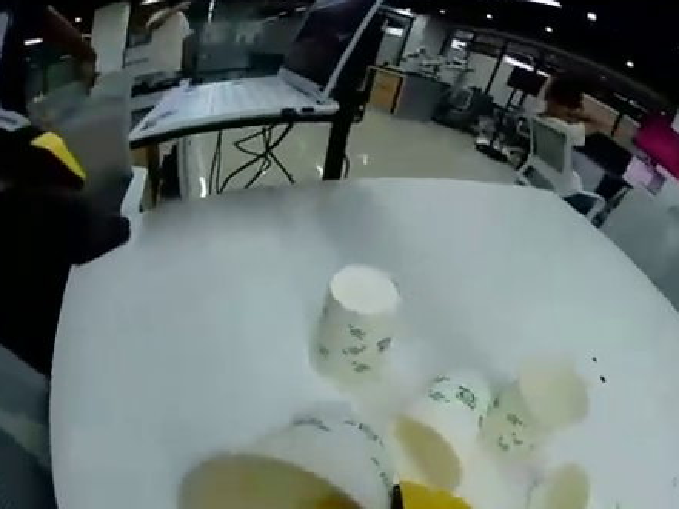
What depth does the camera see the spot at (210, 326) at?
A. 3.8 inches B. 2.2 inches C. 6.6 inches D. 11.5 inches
D. 11.5 inches
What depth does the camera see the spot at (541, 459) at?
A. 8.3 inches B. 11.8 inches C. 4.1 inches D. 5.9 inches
A. 8.3 inches
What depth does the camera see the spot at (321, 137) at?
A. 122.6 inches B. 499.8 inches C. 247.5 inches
A. 122.6 inches
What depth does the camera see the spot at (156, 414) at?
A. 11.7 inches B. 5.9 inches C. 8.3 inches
C. 8.3 inches
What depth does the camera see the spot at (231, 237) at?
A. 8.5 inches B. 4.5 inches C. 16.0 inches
C. 16.0 inches
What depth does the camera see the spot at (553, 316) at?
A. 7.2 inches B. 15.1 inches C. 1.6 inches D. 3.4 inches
B. 15.1 inches
